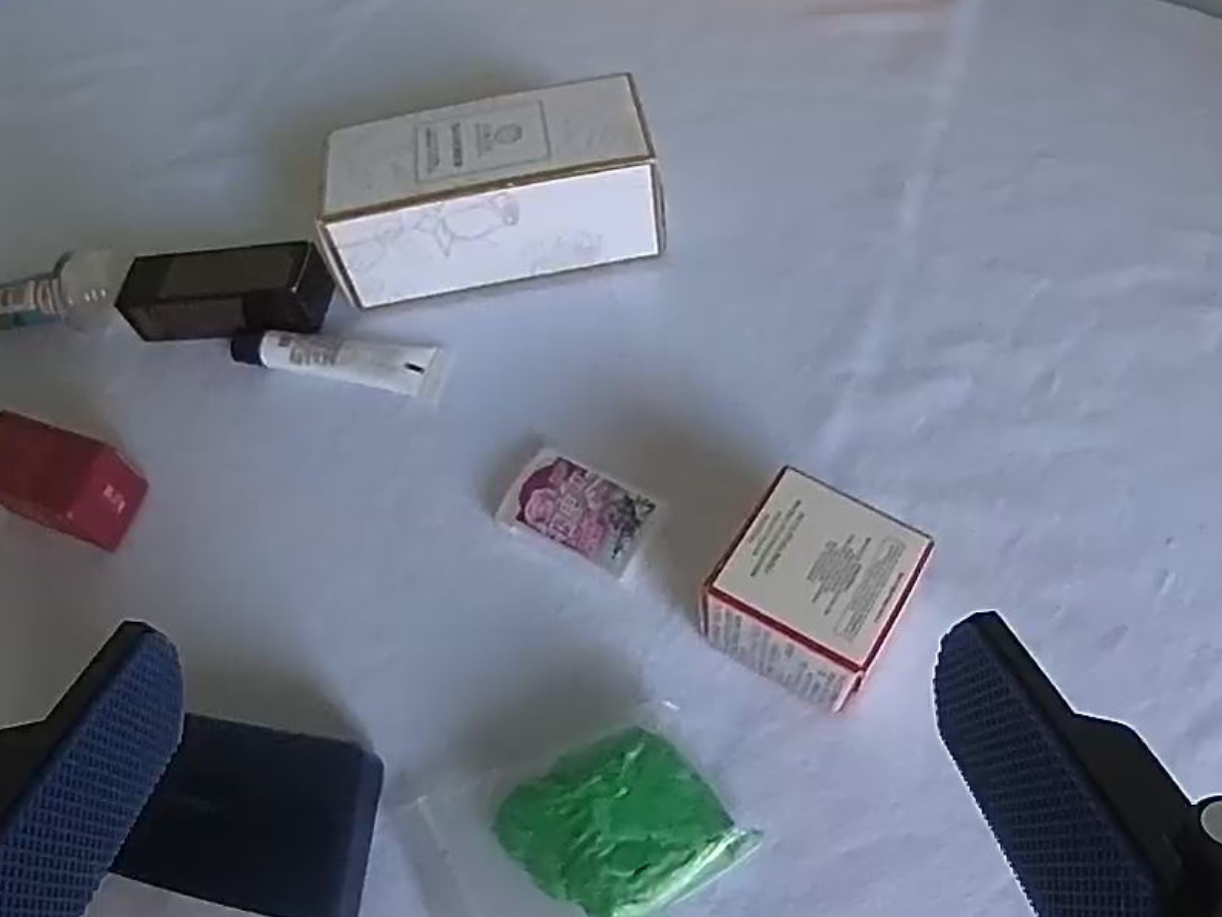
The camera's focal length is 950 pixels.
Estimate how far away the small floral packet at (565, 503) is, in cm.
28.0
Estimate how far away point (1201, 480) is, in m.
0.249
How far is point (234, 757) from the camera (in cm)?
22.3
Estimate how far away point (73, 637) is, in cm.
26.9
